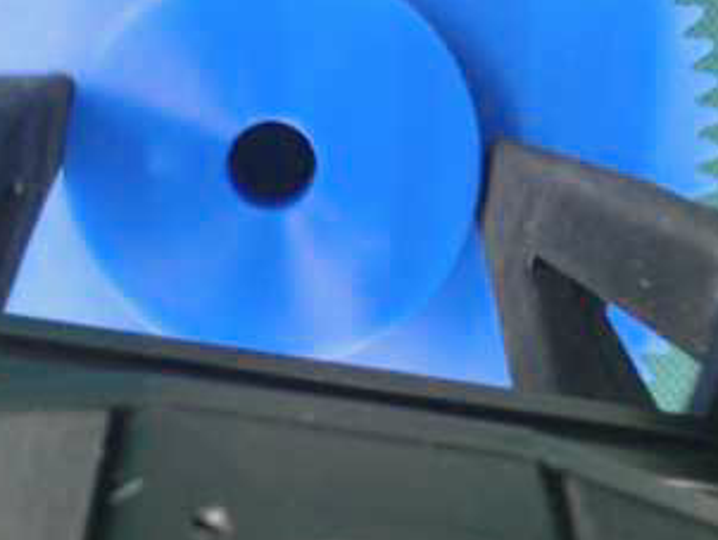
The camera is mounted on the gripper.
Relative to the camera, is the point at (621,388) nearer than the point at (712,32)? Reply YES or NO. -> YES.
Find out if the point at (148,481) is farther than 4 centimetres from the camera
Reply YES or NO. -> YES.
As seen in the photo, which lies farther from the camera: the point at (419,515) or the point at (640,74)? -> Looks like the point at (640,74).
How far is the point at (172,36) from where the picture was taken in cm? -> Somewhere near 19.7 centimetres.
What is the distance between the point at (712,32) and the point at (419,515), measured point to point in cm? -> About 14.2 centimetres, straight-line.
